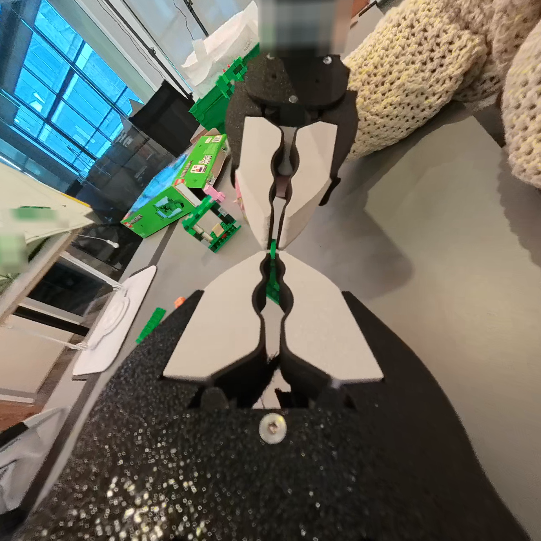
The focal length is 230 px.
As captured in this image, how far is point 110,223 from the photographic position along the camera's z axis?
334.4 cm

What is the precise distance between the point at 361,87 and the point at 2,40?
5.570m

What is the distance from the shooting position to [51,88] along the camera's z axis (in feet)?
12.116

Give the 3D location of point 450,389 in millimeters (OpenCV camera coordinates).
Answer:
(103, 68, 130)

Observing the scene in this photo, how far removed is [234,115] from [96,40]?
4991mm

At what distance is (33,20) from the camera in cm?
310.8

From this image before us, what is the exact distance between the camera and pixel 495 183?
176mm

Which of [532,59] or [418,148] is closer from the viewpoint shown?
[532,59]

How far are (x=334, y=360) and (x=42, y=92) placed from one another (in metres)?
5.977

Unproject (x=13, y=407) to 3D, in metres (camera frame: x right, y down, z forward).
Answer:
(-1.890, 1.012, 1.672)

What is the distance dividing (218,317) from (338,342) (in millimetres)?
43

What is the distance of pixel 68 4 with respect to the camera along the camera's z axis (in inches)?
115.57

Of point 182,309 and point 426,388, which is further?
point 182,309

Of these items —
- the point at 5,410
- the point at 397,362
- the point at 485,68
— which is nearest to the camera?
the point at 397,362

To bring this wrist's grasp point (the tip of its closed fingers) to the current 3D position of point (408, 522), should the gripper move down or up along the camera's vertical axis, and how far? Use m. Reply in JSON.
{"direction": "down", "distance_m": 0.051}

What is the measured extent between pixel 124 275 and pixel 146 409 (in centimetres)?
67.6

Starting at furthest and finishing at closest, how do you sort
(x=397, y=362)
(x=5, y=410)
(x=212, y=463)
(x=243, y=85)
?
1. (x=5, y=410)
2. (x=243, y=85)
3. (x=397, y=362)
4. (x=212, y=463)

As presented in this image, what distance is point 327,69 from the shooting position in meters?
0.160

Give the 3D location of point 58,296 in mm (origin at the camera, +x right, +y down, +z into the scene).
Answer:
(-3061, 368, 3272)

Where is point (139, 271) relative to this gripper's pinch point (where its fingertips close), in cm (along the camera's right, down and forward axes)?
(-32.9, 1.1, 42.6)

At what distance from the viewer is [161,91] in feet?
5.007

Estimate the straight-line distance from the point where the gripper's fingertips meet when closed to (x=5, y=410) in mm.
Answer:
2632

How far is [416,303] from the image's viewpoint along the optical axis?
0.539ft

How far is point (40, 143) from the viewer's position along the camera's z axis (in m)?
3.976

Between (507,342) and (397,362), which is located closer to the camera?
(397,362)

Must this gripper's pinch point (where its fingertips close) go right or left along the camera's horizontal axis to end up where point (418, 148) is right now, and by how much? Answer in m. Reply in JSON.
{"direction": "right", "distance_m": 0.157}

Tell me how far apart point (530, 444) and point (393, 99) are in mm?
286
